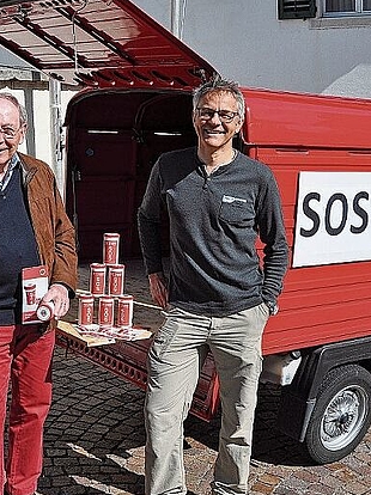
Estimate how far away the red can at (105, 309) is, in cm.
489.8
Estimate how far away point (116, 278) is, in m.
5.160
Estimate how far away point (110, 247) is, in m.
5.383
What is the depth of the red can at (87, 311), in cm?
493.8
